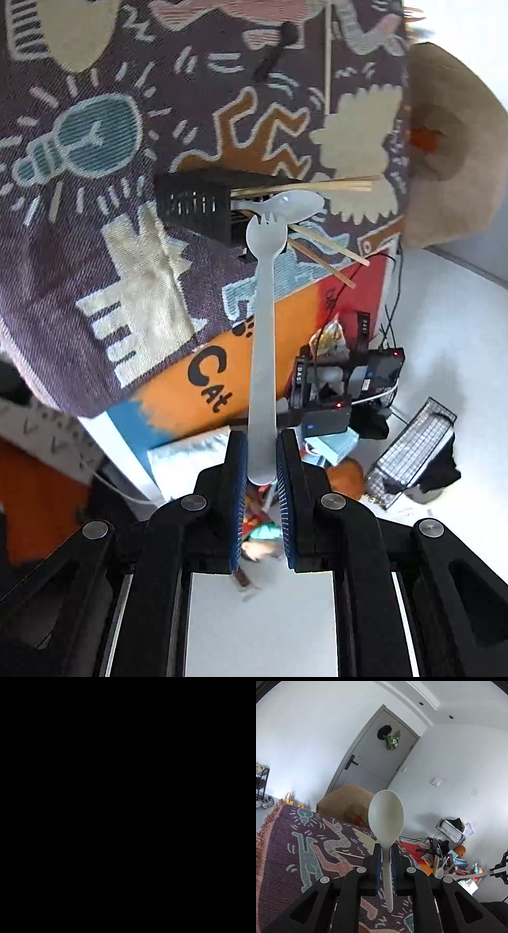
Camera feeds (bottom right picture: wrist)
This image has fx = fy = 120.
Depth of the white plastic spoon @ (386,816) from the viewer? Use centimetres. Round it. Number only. 12
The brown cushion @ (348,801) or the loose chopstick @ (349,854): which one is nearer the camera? loose chopstick
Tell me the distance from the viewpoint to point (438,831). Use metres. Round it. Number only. 1.03
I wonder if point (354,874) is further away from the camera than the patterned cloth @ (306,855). no
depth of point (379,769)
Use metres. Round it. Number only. 1.78
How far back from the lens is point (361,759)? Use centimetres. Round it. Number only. 159
